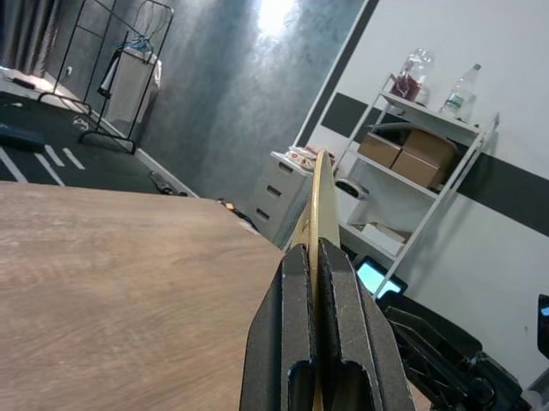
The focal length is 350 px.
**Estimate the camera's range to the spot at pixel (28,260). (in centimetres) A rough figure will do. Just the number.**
38

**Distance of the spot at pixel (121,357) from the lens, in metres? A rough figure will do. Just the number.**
0.32

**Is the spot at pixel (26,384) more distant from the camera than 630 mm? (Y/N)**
N

